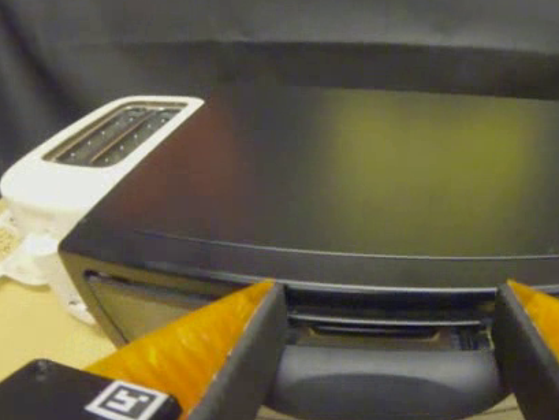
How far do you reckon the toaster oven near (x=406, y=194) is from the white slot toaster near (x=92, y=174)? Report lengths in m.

Approx. 0.221m

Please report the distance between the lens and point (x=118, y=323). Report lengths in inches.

Approx. 8.3in

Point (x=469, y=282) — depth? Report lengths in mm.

Approx. 148mm

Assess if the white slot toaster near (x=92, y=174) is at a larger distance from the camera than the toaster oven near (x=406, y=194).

Yes

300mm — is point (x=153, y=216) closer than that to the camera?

Yes

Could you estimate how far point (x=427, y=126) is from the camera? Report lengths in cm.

Approx. 26.9cm

